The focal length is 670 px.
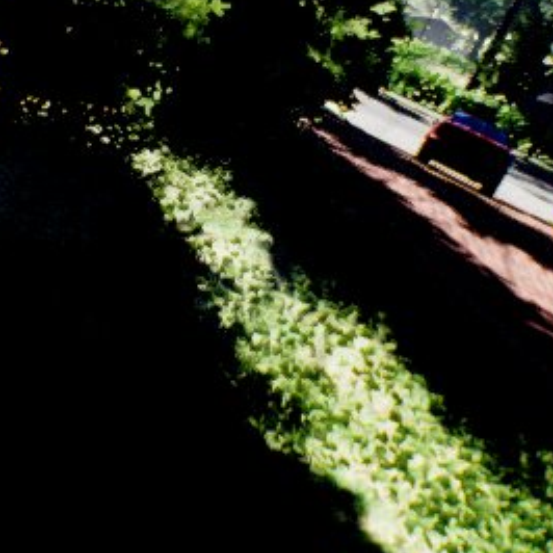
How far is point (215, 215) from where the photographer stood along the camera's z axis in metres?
8.10

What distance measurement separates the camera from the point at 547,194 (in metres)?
28.4

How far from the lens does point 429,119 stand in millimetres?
34398

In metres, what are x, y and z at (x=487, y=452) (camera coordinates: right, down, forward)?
(1.55, 1.23, 5.76)

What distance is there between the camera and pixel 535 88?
33654mm

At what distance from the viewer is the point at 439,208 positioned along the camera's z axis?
11.2 metres

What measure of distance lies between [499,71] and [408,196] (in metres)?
25.1

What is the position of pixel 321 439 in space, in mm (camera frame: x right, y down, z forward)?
(283, 1114, 5338)

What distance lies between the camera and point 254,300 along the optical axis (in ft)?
21.6

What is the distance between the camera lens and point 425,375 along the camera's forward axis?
6.48m

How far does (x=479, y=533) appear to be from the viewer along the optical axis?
502 centimetres

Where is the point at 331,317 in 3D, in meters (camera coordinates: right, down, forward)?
(0.49, 0.31, 6.83)

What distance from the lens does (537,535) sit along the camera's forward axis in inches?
199
